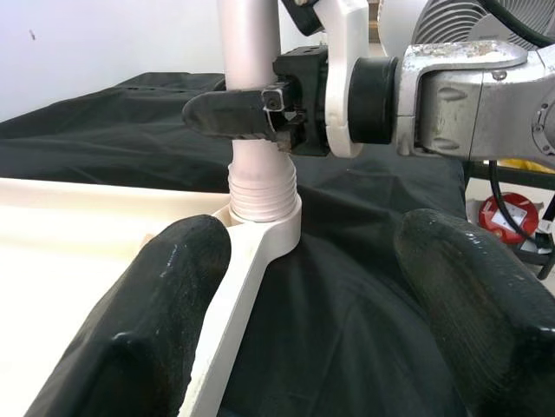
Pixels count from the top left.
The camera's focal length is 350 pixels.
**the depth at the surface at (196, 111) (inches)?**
Around 8.0 in.

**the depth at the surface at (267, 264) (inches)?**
Around 9.6 in.

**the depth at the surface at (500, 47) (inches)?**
Around 5.8 in.

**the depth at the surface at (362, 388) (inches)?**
Around 7.0 in.

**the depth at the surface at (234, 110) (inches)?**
Around 7.3 in.

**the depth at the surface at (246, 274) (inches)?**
Around 8.3 in.

